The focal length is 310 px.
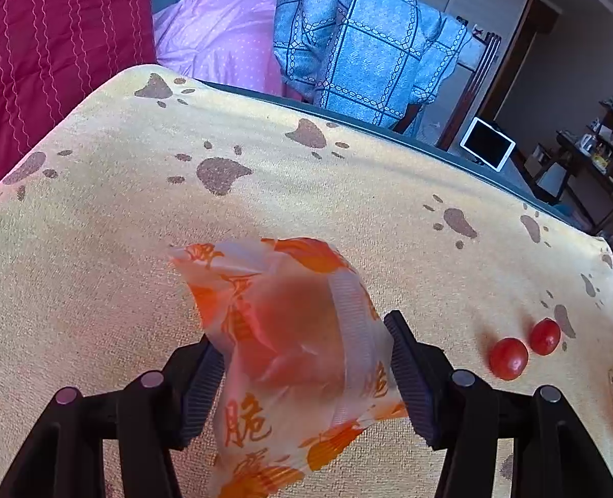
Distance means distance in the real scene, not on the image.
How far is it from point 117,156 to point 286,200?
0.446 ft

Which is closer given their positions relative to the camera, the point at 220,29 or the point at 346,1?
the point at 346,1

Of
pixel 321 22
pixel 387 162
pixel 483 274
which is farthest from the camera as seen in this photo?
pixel 321 22

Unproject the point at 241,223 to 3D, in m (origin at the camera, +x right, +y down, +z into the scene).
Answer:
(-0.042, -0.017, 0.201)

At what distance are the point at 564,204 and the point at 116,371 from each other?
138.90 inches

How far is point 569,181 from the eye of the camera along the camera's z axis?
238.8cm

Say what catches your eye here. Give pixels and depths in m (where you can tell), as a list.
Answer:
- red quilt (4, 27)
- tomatoes (508, 357): 0.169 m
- orange printed wrapper (295, 337): 0.084 m

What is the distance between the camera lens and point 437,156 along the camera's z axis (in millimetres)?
376

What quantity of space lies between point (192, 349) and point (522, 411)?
3.90 inches

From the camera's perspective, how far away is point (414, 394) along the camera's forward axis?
80 mm

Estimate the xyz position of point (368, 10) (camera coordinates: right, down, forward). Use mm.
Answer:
(111, -420, 430)

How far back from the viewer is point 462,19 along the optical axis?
2421 millimetres

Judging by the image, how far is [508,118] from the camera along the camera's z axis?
389.0 centimetres

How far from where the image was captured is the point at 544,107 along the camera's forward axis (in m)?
2.953

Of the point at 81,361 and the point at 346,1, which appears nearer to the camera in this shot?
the point at 81,361

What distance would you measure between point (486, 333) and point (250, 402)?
19.6 centimetres

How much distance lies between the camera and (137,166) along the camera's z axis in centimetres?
20.2

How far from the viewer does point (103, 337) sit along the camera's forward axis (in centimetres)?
12.6
